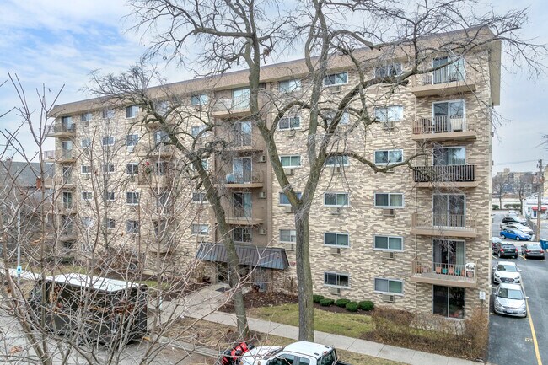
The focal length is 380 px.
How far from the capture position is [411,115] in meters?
17.3

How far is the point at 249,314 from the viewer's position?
56.6 feet

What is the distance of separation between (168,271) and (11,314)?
195cm

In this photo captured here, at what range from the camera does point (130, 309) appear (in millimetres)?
4777

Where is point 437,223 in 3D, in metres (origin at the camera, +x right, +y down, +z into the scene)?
(7.22, 1.82, 16.73)

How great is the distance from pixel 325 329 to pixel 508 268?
14.3m

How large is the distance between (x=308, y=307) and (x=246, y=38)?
10.1m

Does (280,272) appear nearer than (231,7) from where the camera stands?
No

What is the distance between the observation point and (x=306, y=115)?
65.4 feet

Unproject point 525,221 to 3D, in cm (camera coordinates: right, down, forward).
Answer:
(3408, 525, 5147)

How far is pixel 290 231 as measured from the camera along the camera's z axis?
2077 centimetres

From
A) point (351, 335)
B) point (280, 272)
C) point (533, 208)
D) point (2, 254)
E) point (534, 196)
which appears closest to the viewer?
point (2, 254)

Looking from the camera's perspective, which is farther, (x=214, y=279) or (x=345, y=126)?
(x=214, y=279)

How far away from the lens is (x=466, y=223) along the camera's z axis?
643 inches

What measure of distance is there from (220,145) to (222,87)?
6.97m

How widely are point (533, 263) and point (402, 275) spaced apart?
1796cm

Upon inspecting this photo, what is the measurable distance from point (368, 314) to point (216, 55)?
43.0ft

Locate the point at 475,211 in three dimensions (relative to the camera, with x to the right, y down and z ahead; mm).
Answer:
(8596, 1225, 16250)

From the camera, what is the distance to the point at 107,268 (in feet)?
14.5

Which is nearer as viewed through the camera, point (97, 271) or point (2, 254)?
point (2, 254)

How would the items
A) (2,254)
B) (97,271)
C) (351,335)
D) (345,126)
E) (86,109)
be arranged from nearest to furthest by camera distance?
(2,254), (97,271), (345,126), (351,335), (86,109)

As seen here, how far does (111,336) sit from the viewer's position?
159 inches

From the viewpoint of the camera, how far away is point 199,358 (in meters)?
12.1
